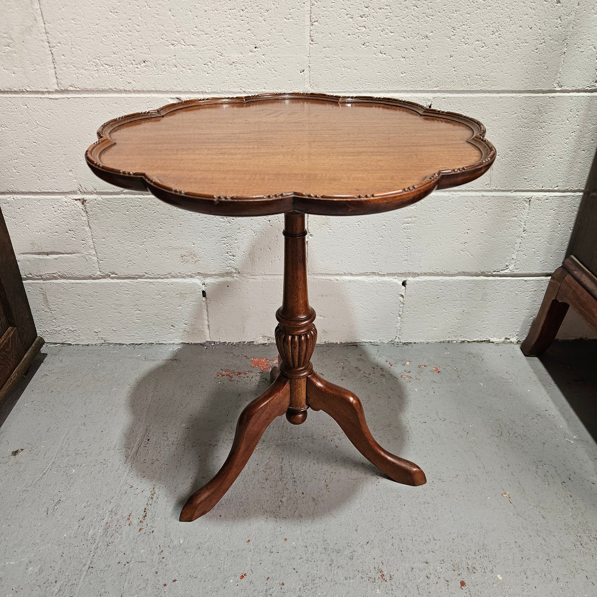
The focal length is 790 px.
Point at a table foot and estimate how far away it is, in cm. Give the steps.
Position in the image: (241, 446)
Endpoints: (189, 522), (287, 378)
Apparent size = √((287 − 189)² + (522 − 378)²) = 174 px
Real size ≈ 28.9 cm
Distance = focal length × real size ÷ apparent size = 790 × 28.9 ÷ 174 = 131.2 cm
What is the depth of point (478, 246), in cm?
163.2
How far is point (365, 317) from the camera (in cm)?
171.8
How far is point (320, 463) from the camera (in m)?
1.413
